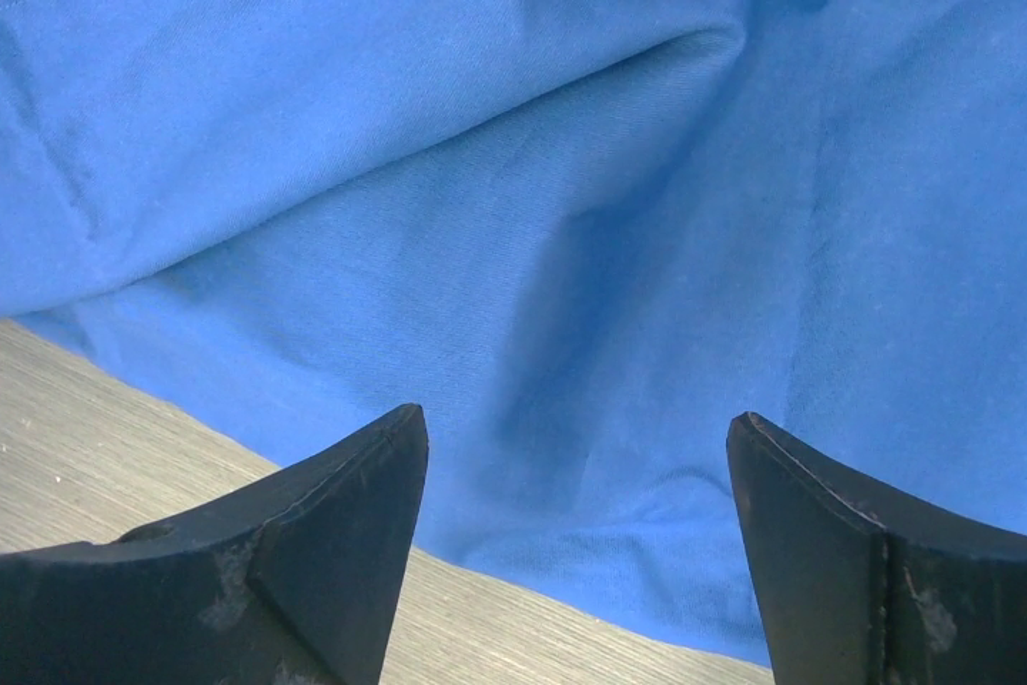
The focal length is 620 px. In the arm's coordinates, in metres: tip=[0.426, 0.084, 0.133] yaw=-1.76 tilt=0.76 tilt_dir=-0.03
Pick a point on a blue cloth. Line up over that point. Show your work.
Blue cloth: at (253, 160)
Going straight down, the gripper lands at: (617, 361)
Error right in the image ≈ -0.114 m
Error up in the image ≈ 0.073 m
Image right, in the arm's axes = (cos(yaw), sin(yaw)) = (cos(-1.76), sin(-1.76)) = (-0.188, -0.982)
Image up, in the arm's axes = (-sin(yaw), cos(yaw)) = (0.982, -0.188)
Move = error right · image right + error up · image up = -0.114 · (-0.188, -0.982) + 0.073 · (0.982, -0.188) = (0.093, 0.098) m
Target = tip + move = (0.426, 0.084) + (0.093, 0.098) = (0.519, 0.182) m
Length of the move = √(0.093² + 0.098²) = 0.135 m
Lined up before moving (within 0.02 m)? 0.135 ≥ 0.02, so no
